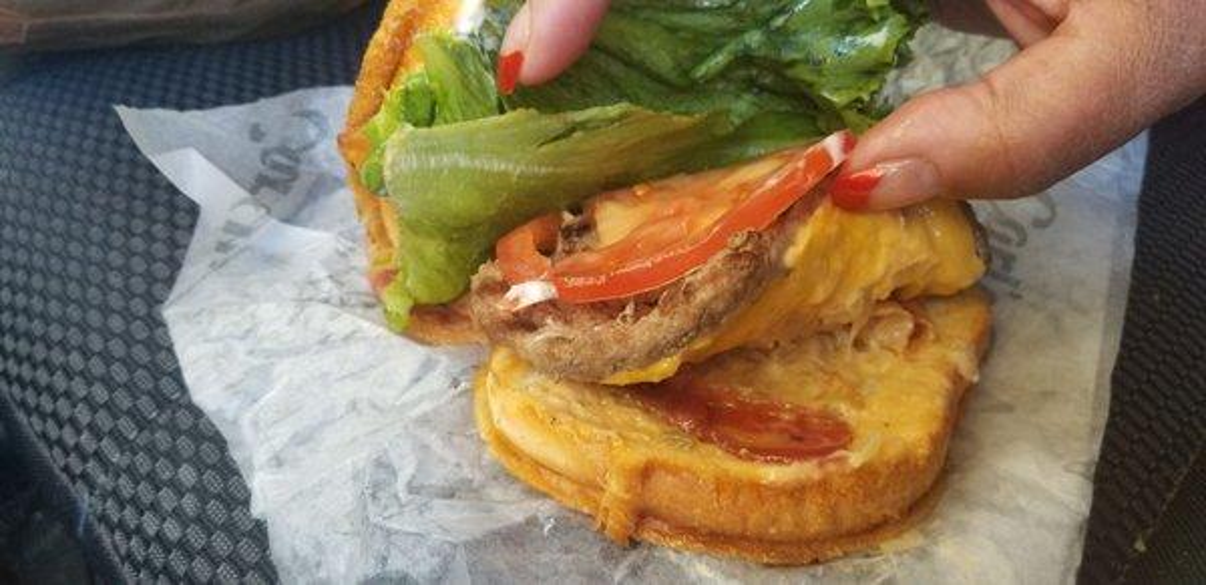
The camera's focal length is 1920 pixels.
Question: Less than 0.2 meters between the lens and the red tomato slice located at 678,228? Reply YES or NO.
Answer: NO

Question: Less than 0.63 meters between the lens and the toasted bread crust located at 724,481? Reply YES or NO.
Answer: YES

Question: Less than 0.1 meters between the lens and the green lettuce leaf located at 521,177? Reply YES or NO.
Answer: NO

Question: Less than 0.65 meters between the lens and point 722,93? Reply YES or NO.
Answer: YES

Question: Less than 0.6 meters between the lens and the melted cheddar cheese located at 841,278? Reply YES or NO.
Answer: YES

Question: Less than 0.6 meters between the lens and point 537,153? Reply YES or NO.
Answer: YES

